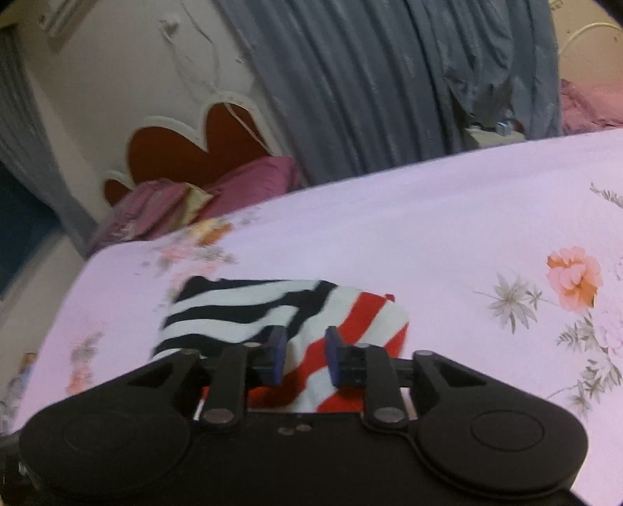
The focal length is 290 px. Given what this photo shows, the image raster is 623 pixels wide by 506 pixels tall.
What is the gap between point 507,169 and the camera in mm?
275

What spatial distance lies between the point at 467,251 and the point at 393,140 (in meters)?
1.19

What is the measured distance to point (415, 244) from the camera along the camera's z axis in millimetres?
262

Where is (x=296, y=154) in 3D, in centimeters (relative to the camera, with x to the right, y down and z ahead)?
(-4.9, -55.9, 138.9)

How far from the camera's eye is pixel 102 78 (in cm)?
114.6

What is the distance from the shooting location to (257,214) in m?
0.43

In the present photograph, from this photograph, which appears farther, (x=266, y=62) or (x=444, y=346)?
(x=266, y=62)

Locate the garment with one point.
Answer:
(273,311)

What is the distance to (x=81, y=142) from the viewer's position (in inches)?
57.37

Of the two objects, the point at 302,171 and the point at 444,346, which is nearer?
the point at 444,346

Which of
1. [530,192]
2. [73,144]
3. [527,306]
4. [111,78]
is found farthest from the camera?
[73,144]

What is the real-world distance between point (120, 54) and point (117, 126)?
478 mm

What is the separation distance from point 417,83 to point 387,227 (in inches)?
44.21

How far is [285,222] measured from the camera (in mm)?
381

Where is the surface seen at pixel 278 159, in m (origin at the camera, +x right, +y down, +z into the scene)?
(-0.142, -0.537, 1.396)

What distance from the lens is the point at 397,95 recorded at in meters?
1.08

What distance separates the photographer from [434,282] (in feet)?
0.71

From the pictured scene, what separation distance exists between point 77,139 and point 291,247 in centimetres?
216.5
